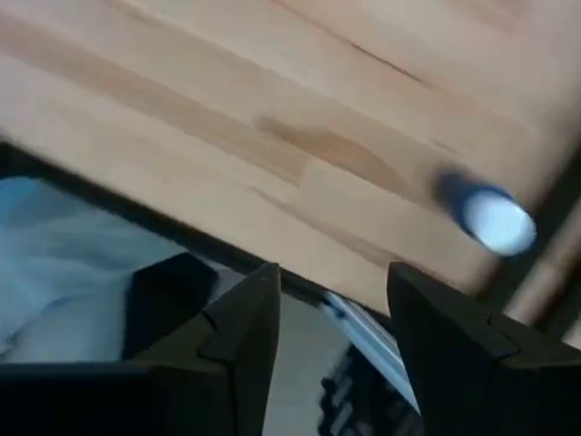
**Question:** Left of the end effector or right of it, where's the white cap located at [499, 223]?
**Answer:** right

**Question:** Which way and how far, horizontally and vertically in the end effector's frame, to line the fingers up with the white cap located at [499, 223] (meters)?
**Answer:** right by 0.094, down by 0.024

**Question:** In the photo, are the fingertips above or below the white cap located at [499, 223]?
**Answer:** below

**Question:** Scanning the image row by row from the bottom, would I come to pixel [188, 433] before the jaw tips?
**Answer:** yes

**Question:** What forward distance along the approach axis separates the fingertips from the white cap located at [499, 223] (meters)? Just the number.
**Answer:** 0.102

